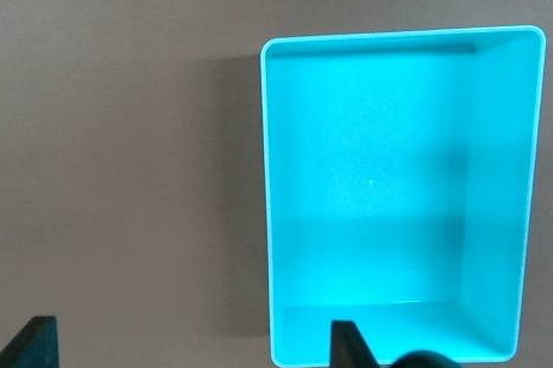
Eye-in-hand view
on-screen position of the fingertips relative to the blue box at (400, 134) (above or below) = Below.
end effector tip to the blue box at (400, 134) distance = 16.0 inches.
